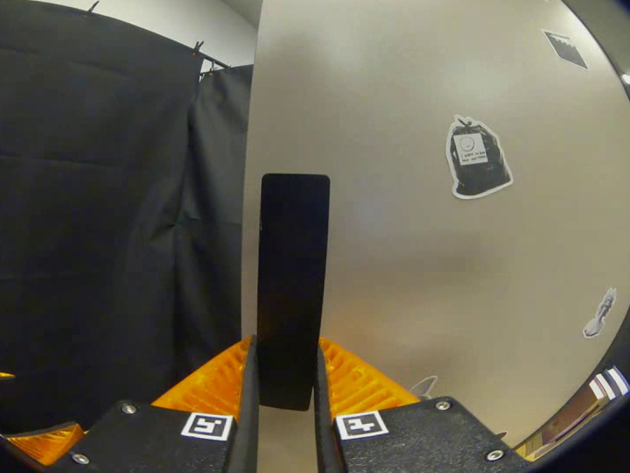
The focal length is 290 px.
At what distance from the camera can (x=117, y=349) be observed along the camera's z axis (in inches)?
23.79

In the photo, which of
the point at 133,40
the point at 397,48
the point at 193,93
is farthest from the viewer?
the point at 193,93

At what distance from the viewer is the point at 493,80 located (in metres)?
0.131

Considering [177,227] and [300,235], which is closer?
[300,235]

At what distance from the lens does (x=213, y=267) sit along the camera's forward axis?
0.803 m

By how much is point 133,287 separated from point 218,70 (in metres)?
0.989

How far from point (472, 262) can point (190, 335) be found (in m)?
0.870

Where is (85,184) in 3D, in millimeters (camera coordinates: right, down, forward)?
(-621, -150, 562)

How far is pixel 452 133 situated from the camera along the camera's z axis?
0.487 ft

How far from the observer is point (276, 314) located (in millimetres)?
125

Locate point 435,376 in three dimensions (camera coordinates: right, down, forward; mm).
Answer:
(90, 116, 167)

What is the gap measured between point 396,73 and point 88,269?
2.707 ft

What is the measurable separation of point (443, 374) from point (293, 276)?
0.481 ft

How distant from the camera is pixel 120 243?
64.9 centimetres

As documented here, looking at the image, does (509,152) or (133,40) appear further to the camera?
(133,40)

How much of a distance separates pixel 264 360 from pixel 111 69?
3.135 ft

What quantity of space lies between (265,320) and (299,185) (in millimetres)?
72

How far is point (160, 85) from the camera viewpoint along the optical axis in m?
0.741

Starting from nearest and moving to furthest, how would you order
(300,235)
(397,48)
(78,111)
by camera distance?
(300,235) → (397,48) → (78,111)

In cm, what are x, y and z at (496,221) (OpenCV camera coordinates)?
(11.3, -0.7, 14.7)

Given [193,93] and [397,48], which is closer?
[397,48]

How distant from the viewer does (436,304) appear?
16.4 cm

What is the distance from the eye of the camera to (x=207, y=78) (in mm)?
915
